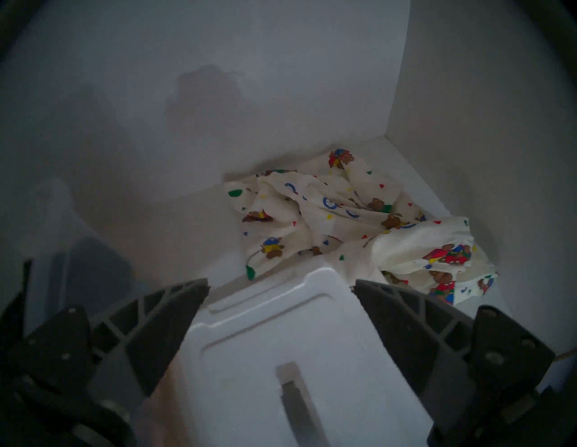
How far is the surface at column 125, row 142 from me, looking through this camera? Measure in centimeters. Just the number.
32.7

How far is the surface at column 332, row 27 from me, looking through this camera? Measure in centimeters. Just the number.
27.4

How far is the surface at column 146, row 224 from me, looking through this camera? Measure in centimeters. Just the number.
41.7

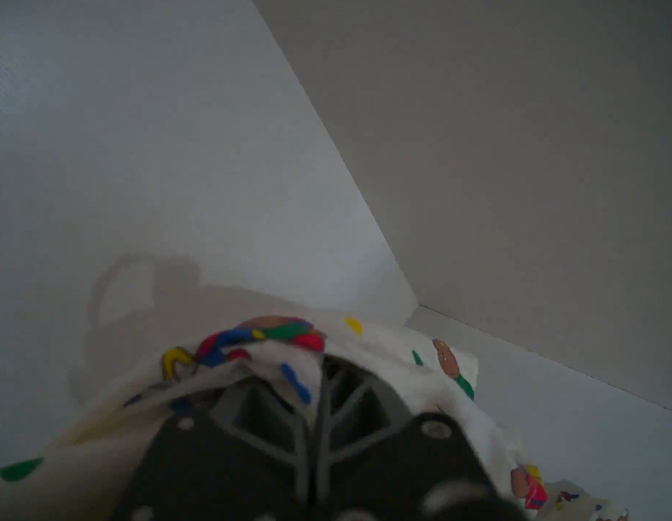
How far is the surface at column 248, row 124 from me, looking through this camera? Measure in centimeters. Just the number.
34.4

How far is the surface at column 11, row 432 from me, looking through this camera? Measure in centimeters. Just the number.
26.6

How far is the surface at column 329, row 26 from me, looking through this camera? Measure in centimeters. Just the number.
28.6

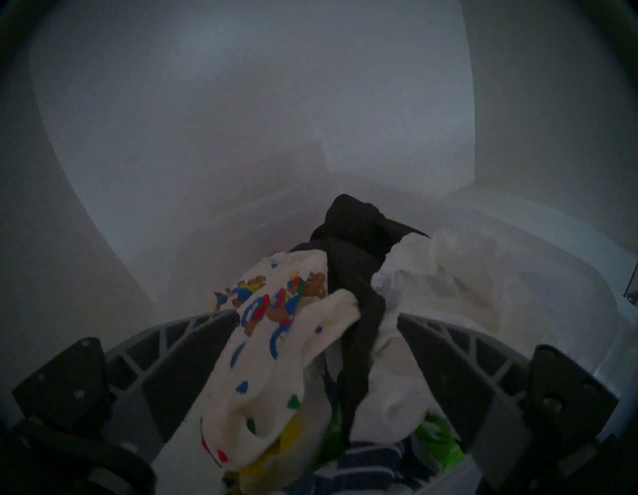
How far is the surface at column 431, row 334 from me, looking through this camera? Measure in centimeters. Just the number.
8.2

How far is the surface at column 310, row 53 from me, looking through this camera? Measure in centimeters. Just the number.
41.9

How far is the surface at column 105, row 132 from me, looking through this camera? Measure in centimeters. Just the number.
34.9

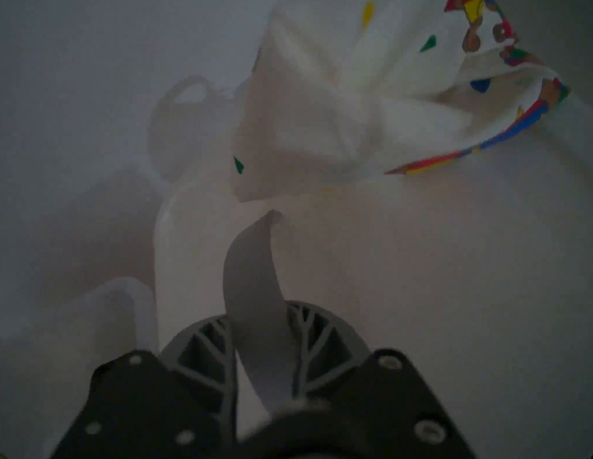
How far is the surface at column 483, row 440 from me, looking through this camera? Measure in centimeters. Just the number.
27.8

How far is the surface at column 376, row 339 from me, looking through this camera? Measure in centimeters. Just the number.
38.0

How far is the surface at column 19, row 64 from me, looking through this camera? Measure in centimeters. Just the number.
19.2

